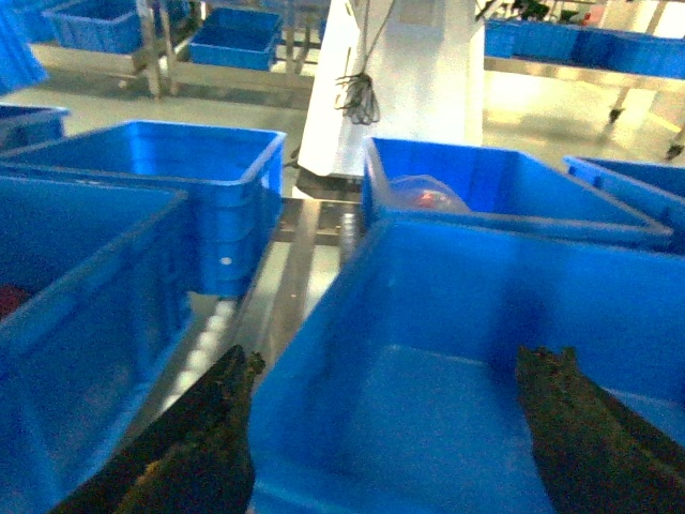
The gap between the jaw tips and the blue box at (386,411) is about 344 millimeters.
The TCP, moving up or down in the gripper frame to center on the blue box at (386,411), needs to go 267 millimeters down.
